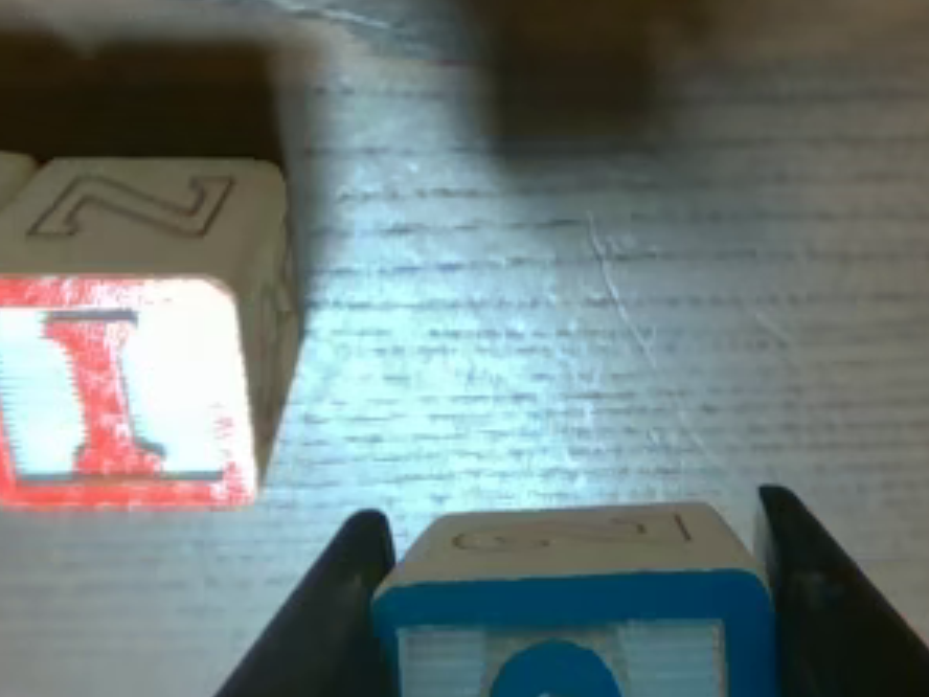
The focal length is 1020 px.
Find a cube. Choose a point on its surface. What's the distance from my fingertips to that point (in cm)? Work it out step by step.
Where the fingertips would meet: pixel (543, 592), depth ≈ 9.5 cm
Cube: pixel (120, 312), depth ≈ 10.2 cm
Ahead = object depth − fingertip depth = 10.2 − 9.5 = 0.7 cm
Right of the fingertips ≈ -4.2 cm
Down from the fingertips ≈ -2.5 cm
Distance = √(ahead² + right² + down²) = √(0.7² + (-4.2)² + (-2.5)²) = 4.9 cm
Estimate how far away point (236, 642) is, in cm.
16.4
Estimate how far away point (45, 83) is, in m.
0.122
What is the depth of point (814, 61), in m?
0.126
